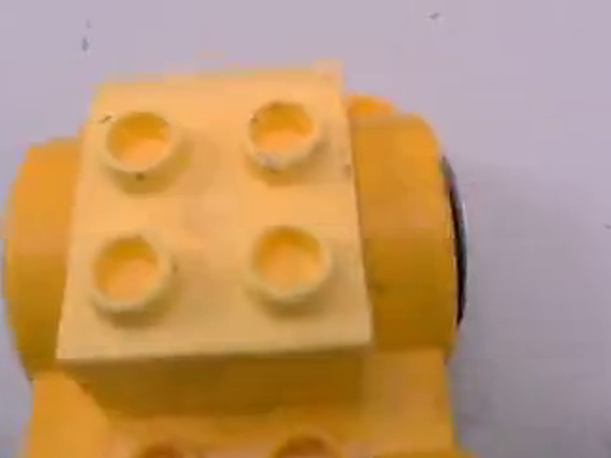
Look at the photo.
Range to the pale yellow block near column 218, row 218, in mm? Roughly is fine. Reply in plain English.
The camera sees the pale yellow block near column 218, row 218 at a depth of 77mm.
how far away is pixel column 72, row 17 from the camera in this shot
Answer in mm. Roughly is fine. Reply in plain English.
Relative to the camera, pixel column 72, row 17 sits at a depth of 149mm.
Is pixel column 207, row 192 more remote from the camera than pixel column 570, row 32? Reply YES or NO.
NO.
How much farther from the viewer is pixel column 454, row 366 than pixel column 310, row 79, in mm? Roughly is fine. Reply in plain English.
Behind pixel column 310, row 79, at a greater camera distance, sits pixel column 454, row 366, by 25mm.
